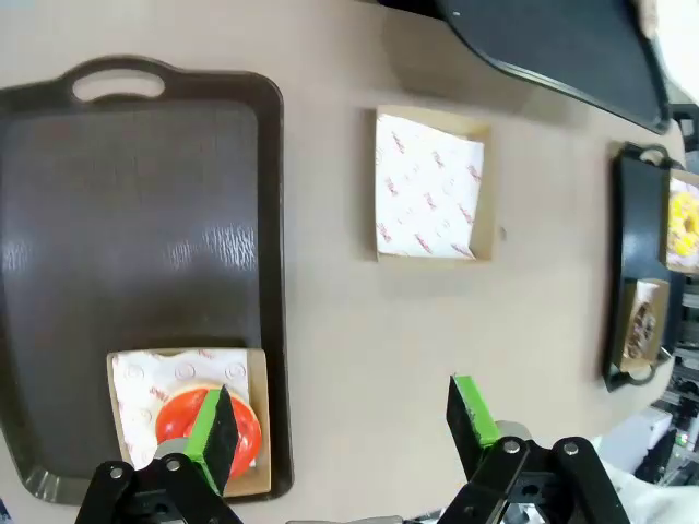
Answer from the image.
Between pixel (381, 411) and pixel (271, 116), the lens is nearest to pixel (271, 116).
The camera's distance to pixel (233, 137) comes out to 31.5 cm.
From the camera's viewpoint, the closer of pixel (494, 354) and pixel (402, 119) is pixel (402, 119).
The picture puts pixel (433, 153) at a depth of 38.3 cm.
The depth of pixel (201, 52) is 29.9 cm.
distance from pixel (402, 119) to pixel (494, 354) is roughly 28.4 cm
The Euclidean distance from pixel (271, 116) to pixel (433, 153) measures 16.6 cm.
